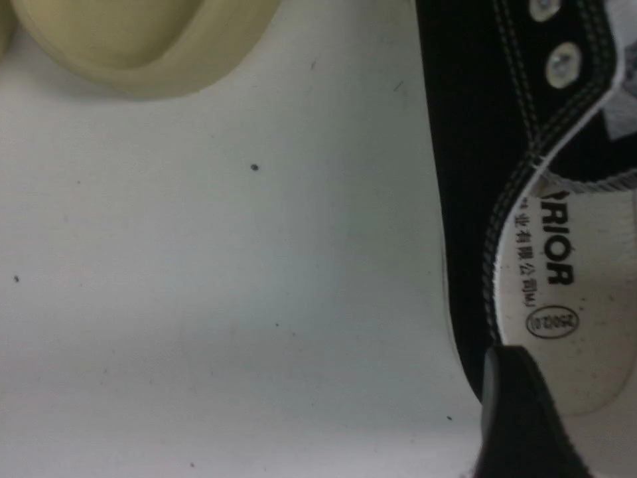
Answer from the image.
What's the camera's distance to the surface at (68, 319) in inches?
About 10 inches
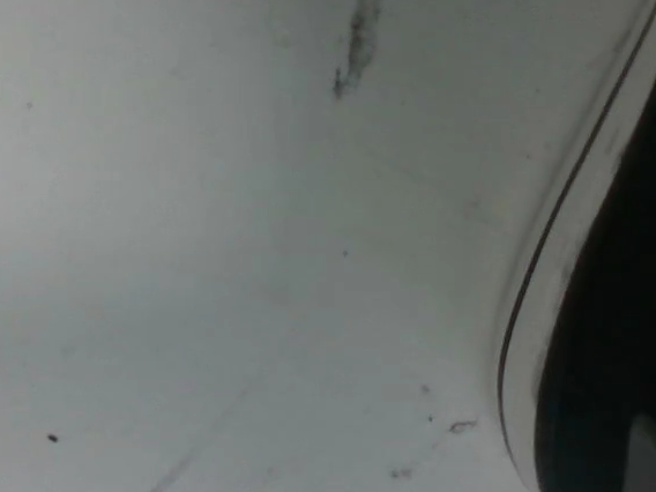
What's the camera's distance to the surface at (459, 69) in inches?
About 7 inches
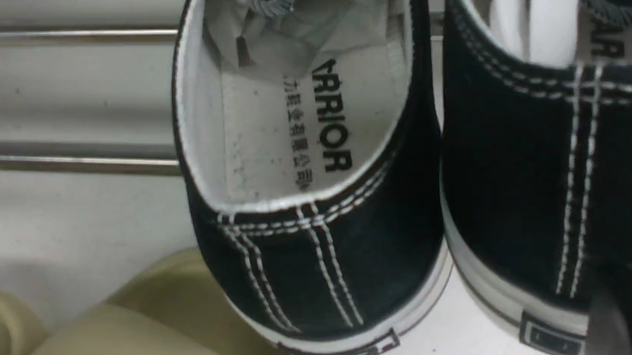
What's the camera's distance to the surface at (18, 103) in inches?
About 14 inches
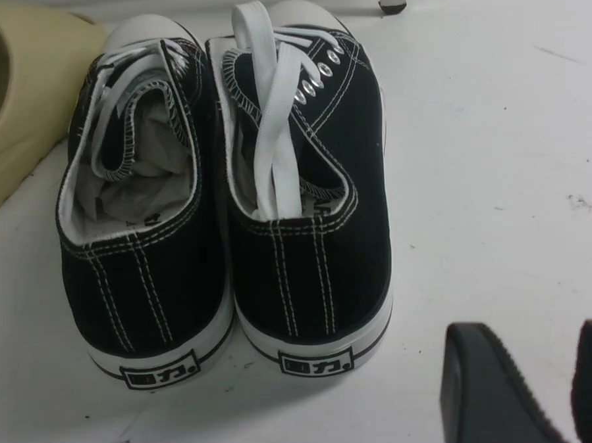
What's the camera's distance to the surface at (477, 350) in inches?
About 4 inches
